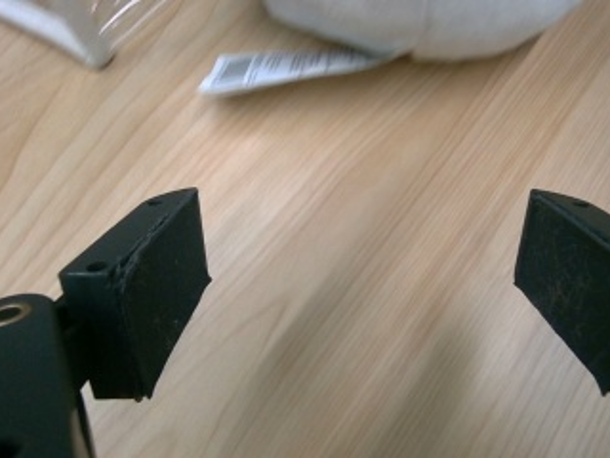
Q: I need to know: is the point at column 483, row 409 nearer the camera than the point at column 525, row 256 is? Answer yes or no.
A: No
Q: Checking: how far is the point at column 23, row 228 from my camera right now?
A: 15.3 cm
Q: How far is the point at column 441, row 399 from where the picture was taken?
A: 11.5 cm
